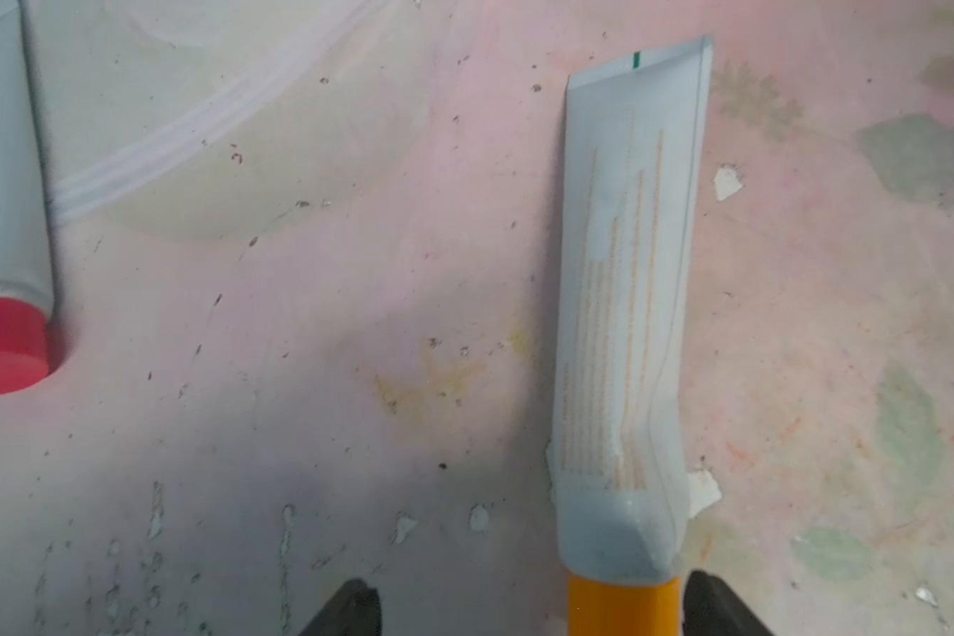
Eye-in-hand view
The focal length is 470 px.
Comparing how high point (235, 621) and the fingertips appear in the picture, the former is lower.
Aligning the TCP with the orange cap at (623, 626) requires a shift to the right.
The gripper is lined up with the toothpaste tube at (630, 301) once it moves 2.6 cm right and 3.1 cm up.
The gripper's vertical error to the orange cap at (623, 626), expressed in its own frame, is 2.3 cm down.
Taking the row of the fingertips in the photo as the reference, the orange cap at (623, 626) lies below it.
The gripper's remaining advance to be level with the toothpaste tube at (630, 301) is 5.0 cm.
